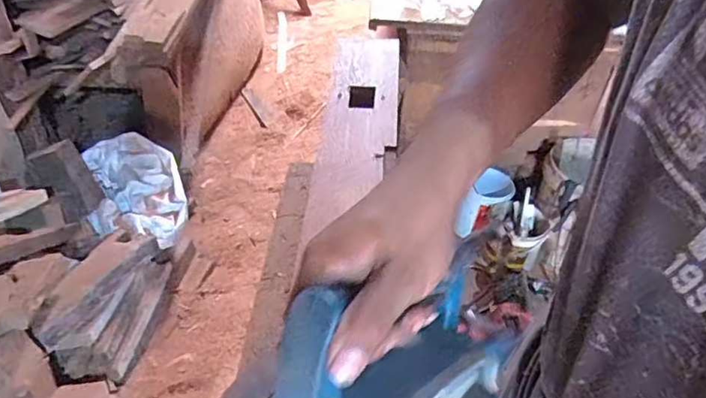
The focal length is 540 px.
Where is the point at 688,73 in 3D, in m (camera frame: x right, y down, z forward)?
(0.136, -0.051, 0.219)

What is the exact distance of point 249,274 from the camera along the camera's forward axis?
68.06 inches

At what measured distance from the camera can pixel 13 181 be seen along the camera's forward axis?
1407 mm

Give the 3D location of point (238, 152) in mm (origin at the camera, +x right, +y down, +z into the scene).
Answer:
(-474, -189, 2223)

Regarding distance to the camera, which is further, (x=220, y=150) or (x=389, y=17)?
(x=220, y=150)

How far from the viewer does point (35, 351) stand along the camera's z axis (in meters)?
1.035

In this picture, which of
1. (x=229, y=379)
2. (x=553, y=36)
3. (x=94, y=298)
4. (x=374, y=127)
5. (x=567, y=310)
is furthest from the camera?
(x=229, y=379)

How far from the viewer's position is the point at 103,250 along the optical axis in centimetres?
126.8

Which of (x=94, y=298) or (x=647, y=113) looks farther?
(x=94, y=298)

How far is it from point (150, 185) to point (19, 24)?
52.2 centimetres

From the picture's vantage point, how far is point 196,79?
80.31 inches

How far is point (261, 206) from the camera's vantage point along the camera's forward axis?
2018 mm

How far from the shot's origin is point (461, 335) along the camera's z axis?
377 mm

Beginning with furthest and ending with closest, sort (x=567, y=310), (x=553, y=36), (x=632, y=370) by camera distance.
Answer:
1. (x=553, y=36)
2. (x=567, y=310)
3. (x=632, y=370)

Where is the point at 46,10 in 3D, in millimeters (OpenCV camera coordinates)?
(-836, -512, 1484)

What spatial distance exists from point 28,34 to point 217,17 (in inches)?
32.25

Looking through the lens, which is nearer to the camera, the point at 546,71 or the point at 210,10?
the point at 546,71

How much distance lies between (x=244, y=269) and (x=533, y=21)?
4.861ft

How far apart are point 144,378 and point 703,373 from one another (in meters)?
1.257

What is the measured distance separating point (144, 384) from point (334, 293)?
1.121 meters

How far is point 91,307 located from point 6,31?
746mm

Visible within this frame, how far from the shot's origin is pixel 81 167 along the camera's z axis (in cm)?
154.2

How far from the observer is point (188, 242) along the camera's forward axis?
5.606ft
